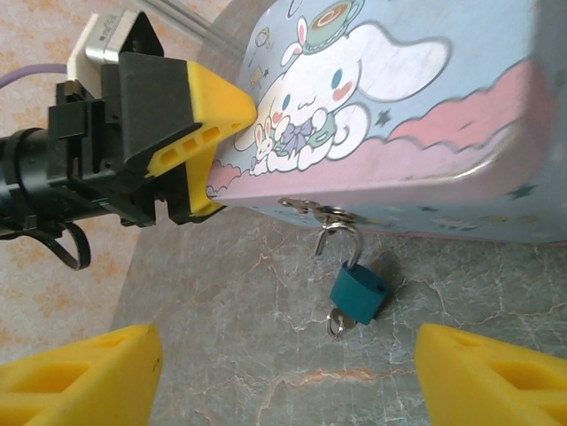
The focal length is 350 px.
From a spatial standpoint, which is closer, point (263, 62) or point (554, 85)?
point (554, 85)

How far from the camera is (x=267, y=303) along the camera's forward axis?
0.252 metres

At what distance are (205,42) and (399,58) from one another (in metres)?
0.699

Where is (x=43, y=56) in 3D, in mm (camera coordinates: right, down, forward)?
(-432, -273, 609)

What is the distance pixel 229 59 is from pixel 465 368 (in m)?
0.537

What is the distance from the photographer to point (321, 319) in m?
0.205

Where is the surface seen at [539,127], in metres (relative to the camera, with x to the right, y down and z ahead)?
(0.054, -0.018, 0.074)

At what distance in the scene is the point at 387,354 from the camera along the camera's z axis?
16.3cm

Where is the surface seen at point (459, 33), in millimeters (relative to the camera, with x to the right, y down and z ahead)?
(45, -46, 90)

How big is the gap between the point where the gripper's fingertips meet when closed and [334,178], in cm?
5.3

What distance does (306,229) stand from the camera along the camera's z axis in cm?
24.2

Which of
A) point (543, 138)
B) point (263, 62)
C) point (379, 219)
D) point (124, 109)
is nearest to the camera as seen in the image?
point (543, 138)

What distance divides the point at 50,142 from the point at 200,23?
2.305ft

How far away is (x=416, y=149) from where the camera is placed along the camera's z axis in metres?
0.091

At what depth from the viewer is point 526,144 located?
0.073m

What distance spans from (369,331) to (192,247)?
0.277 m

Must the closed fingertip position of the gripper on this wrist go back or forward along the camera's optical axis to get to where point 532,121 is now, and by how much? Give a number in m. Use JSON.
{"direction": "back", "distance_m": 0.021}

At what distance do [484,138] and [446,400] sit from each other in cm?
5.9

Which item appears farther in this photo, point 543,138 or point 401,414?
point 401,414

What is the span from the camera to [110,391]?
6.9cm

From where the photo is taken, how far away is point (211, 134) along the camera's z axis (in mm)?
178

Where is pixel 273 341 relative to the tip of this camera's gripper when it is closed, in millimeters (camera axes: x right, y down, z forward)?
(-10, 53, 140)

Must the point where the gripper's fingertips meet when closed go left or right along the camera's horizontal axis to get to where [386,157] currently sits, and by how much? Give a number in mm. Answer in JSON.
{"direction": "right", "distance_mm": 28}

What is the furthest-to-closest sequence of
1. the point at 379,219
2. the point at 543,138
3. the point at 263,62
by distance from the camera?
the point at 263,62
the point at 379,219
the point at 543,138

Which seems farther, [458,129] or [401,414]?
[401,414]

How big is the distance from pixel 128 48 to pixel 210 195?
0.105 metres

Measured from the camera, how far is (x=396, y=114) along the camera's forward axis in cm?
10.1
